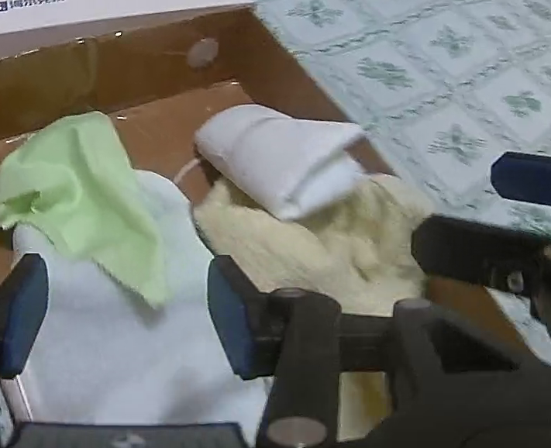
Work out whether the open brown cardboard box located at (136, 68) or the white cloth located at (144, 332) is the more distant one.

The open brown cardboard box

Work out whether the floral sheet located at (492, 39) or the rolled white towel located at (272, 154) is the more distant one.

The floral sheet

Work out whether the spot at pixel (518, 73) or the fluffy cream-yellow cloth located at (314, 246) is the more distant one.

The spot at pixel (518, 73)

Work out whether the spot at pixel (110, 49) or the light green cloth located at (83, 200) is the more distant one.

The spot at pixel (110, 49)

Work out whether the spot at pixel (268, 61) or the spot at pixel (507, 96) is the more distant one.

The spot at pixel (507, 96)

